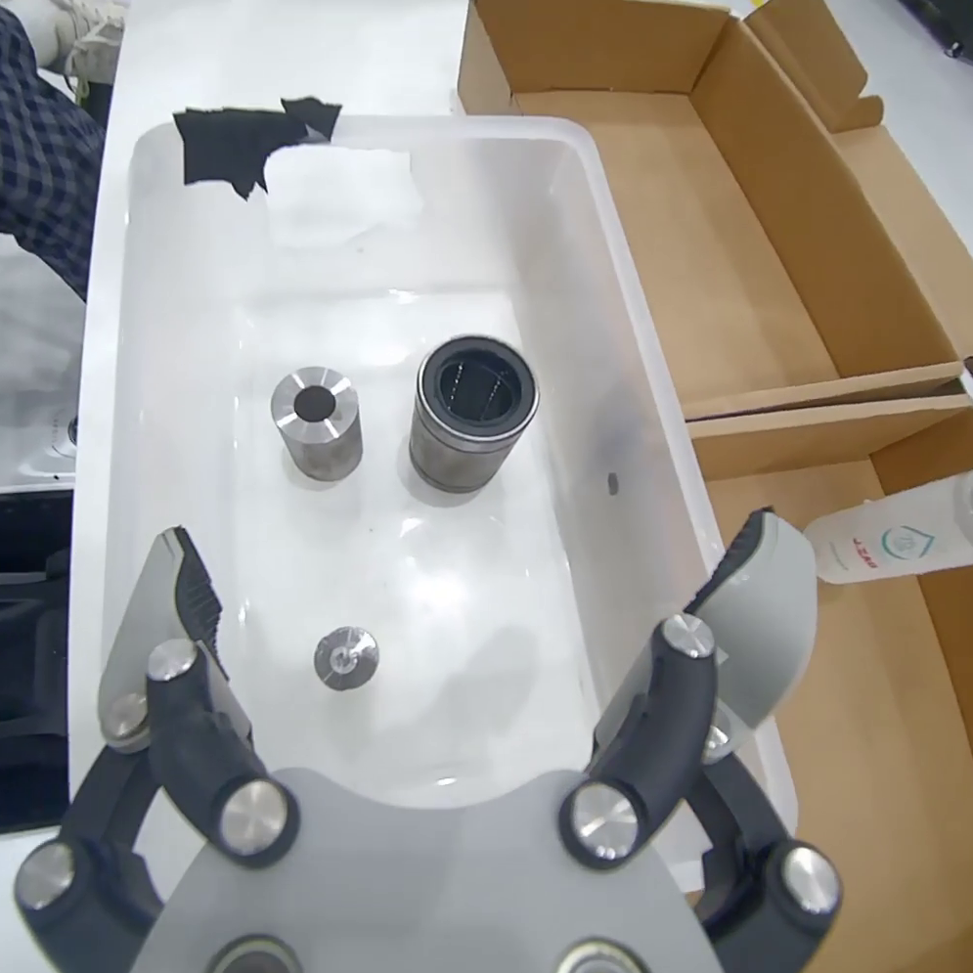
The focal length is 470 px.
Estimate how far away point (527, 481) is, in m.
0.260
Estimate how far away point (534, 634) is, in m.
0.238
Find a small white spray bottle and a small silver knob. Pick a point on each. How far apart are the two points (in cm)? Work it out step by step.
Small white spray bottle: at (934, 534), depth ≈ 18.7 cm
Small silver knob: at (344, 658), depth ≈ 18.7 cm
Difference across the image ≈ 25.7 cm
Depth difference = 18.7 − 18.7 = 0.0 cm
Distance = √(difference across the image² + depth difference²) = √(25.7² + 0.0²) = 25.7 cm
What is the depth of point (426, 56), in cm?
36.1
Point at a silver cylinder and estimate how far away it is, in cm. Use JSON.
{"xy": [319, 420], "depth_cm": 20.2}
